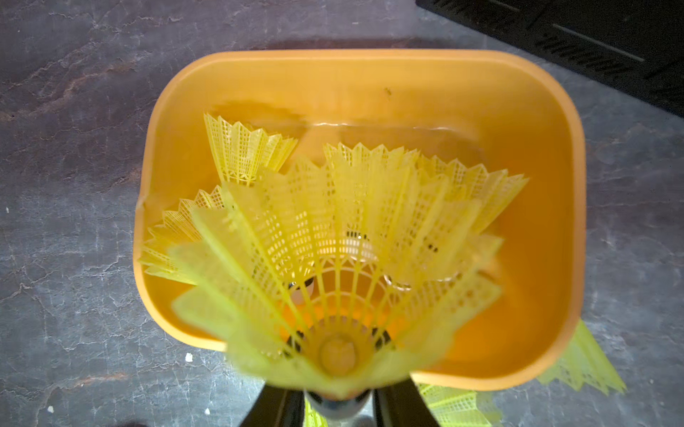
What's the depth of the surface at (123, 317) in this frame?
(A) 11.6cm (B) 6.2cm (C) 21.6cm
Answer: (C)
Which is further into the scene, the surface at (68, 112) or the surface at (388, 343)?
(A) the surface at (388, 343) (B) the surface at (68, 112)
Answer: (B)
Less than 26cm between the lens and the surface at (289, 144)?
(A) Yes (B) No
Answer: (A)
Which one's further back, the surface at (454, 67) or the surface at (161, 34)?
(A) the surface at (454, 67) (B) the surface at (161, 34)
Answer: (B)
